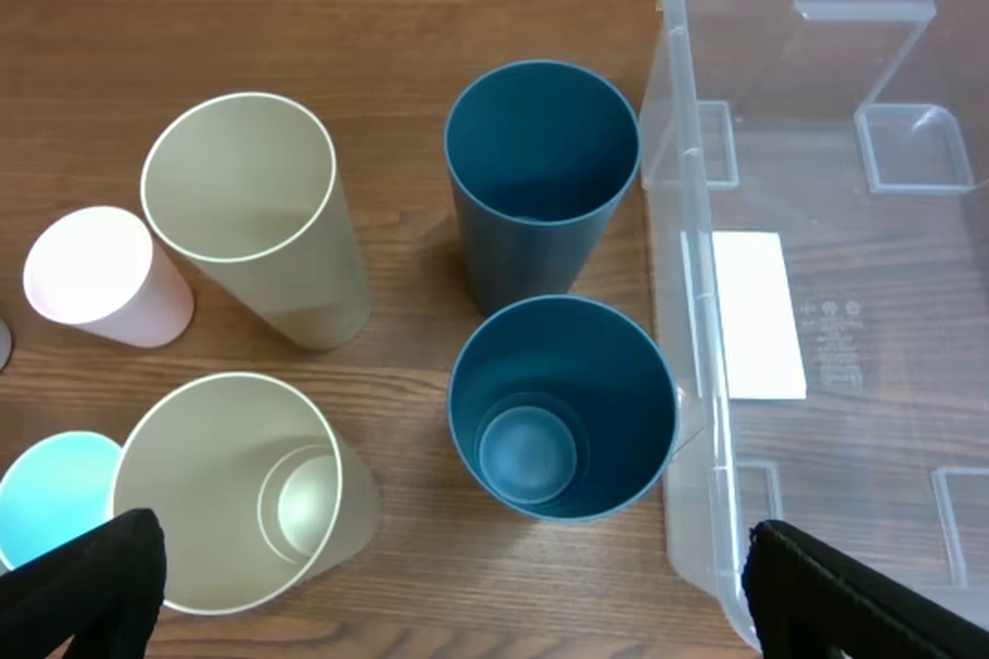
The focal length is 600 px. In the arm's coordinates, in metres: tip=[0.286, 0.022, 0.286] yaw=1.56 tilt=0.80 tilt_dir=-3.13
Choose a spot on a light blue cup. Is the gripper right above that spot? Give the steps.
Light blue cup: at (57, 482)
Going straight down, the gripper lands at: (467, 544)
Error right in the picture ≈ -0.233 m
Error up in the picture ≈ 0.030 m
Picture right, in the arm's axes = (cos(yaw), sin(yaw)) = (cos(1.56), sin(1.56)) = (0.011, 1.000)
Picture up, in the arm's axes = (-sin(yaw), cos(yaw)) = (-1.000, 0.011)
Move = error right × picture right + error up × picture up = -0.233 × (0.011, 1.000) + 0.030 × (-1.000, 0.011) = (-0.033, -0.233) m
Goal = tip + move = (0.286, 0.022) + (-0.033, -0.233) = (0.253, -0.211) m
Length of the move = √((-0.033)² + (-0.233)²) = 0.235 m
Lined up (within 0.02 m)? 0.235 ≥ 0.02, so no
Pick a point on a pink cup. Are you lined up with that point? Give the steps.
Pink cup: at (105, 286)
Going straight down, the gripper lands at: (467, 544)
Error right in the picture ≈ -0.226 m
Error up in the picture ≈ 0.149 m
Picture right, in the arm's axes = (cos(yaw), sin(yaw)) = (cos(1.56), sin(1.56)) = (0.011, 1.000)
Picture up, in the arm's axes = (-sin(yaw), cos(yaw)) = (-1.000, 0.011)
Move = error right × picture right + error up × picture up = -0.226 × (0.011, 1.000) + 0.149 × (-1.000, 0.011) = (-0.151, -0.224) m
Goal = tip + move = (0.286, 0.022) + (-0.151, -0.224) = (0.135, -0.202) m
Length of the move = √((-0.151)² + (-0.224)²) = 0.270 m
Lined up (within 0.02 m)? 0.270 ≥ 0.02, so no
